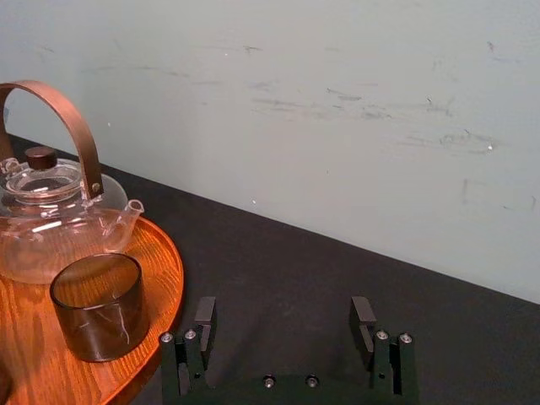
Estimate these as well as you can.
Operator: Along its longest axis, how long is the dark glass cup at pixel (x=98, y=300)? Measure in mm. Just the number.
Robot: 84
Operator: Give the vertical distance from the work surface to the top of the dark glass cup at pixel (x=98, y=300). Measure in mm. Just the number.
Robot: 63
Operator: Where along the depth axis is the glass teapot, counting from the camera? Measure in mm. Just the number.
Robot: 307
